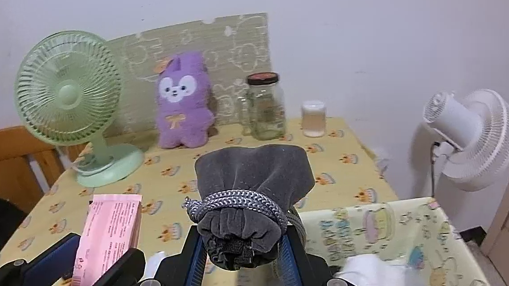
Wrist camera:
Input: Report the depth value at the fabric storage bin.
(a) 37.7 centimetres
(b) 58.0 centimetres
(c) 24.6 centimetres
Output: c
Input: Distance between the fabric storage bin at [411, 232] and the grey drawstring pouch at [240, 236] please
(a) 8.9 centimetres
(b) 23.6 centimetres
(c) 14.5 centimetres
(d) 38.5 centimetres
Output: b
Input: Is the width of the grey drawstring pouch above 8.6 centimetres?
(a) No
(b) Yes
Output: a
